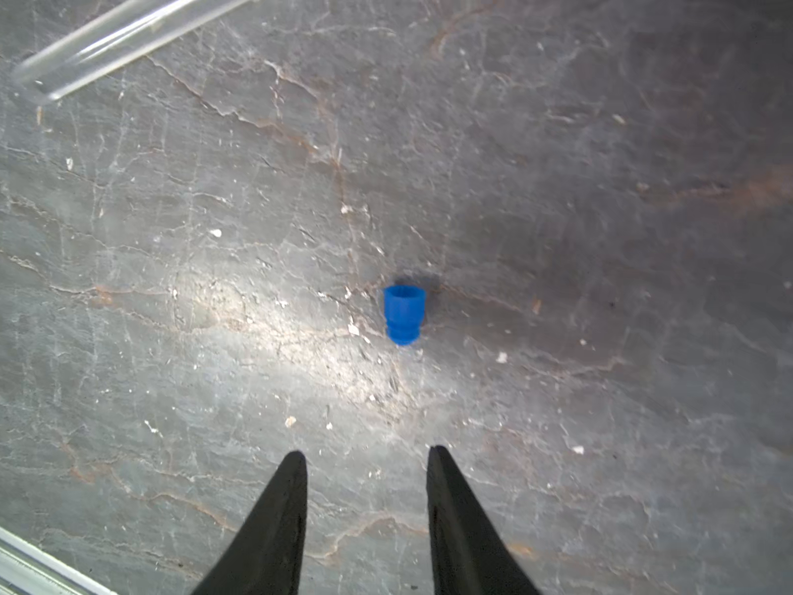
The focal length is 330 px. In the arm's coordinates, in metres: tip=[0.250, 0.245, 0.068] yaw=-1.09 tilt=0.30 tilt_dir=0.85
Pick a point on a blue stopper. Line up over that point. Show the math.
Blue stopper: pixel (404, 298)
Spot straight below the gripper: (378, 383)
Offset right in the image ≈ 0.010 m
Offset up in the image ≈ 0.041 m
Image right, in the arm's axes = (cos(yaw), sin(yaw)) = (cos(-1.09), sin(-1.09)) = (0.462, -0.887)
Image up, in the arm's axes = (-sin(yaw), cos(yaw)) = (0.887, 0.462)
Move = offset right · image right + offset up · image up = 0.010 · (0.462, -0.887) + 0.041 · (0.887, 0.462) = (0.041, 0.010) m
Target = tip + move = (0.250, 0.245) + (0.041, 0.010) = (0.291, 0.255) m
Distance to move = √(0.041² + 0.010²) = 0.042 m
Lined up before the move (within 0.02 m)? 0.042 ≥ 0.02, so no
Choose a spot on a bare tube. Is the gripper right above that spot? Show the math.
Bare tube: pixel (140, 26)
Spot straight below the gripper: (378, 383)
Offset right in the image ≈ -0.097 m
Offset up in the image ≈ 0.138 m
Image right, in the arm's axes = (cos(yaw), sin(yaw)) = (cos(-1.09), sin(-1.09)) = (0.462, -0.887)
Image up, in the arm's axes = (-sin(yaw), cos(yaw)) = (0.887, 0.462)
Move = offset right · image right + offset up · image up = -0.097 · (0.462, -0.887) + 0.138 · (0.887, 0.462) = (0.078, 0.150) m
Target = tip + move = (0.250, 0.245) + (0.078, 0.150) = (0.328, 0.395) m
Distance to move = √(0.078² + 0.150²) = 0.169 m
Lined up (within 0.02 m)? 0.169 ≥ 0.02, so no
